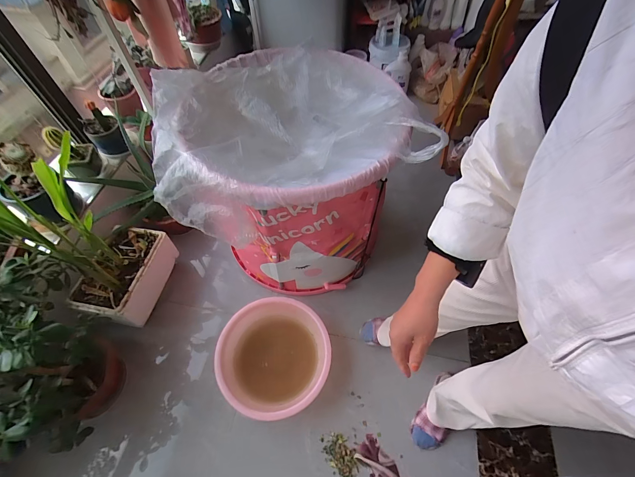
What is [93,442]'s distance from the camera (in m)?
1.10

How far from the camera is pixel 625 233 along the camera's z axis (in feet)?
0.52

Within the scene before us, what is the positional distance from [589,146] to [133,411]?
4.964ft

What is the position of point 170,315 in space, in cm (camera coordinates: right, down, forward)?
(-59.4, 31.2, 120.7)

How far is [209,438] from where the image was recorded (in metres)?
0.94

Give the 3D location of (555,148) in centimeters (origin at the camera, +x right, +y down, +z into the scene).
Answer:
(15.5, -5.8, 19.3)

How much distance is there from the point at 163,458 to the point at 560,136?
1.54m

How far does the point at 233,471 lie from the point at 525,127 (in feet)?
3.67

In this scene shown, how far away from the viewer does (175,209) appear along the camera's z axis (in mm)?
775

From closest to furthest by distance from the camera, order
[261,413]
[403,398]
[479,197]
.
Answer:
1. [479,197]
2. [261,413]
3. [403,398]

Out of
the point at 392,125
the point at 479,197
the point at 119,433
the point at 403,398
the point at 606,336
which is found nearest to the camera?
the point at 606,336

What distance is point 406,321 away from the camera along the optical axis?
465 mm

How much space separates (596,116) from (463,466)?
1102 millimetres

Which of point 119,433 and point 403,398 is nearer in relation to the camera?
point 403,398

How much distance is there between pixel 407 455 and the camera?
909mm

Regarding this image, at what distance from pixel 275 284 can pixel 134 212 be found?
64.6 centimetres

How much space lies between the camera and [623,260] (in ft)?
0.53

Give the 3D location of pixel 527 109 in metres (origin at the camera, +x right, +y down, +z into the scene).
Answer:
(0.183, -0.113, 0.260)

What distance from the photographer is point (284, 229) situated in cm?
84.6

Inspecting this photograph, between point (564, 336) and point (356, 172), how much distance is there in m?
0.55

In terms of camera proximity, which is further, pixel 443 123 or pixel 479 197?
pixel 443 123

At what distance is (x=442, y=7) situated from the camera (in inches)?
58.55

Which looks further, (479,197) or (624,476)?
(624,476)
